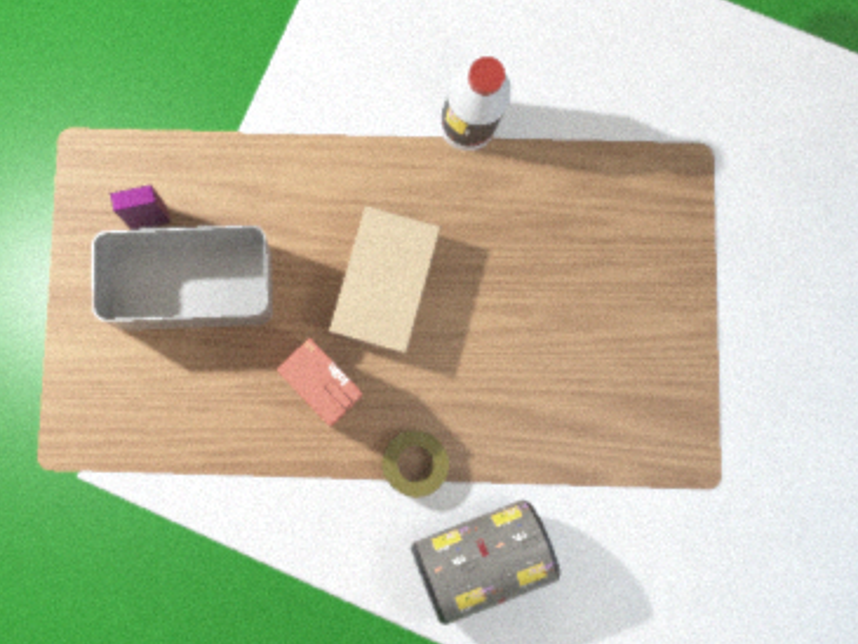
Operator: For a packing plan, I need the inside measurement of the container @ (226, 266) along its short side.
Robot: 7.5 cm.
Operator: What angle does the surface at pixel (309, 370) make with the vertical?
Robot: 90°.
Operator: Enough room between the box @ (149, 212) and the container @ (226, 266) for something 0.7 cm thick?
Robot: Yes.
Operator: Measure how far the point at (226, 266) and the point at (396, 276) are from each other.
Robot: 15.9 cm.
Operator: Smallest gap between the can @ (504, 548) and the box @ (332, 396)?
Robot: 12.1 cm.
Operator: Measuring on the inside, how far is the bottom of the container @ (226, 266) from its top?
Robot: 7.8 cm.
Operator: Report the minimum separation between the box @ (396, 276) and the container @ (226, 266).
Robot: 5.6 cm.
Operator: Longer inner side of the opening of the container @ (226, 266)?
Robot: 14.6 cm.
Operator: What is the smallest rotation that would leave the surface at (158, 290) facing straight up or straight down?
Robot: 0°.
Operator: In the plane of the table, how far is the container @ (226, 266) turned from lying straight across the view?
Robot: 3°.
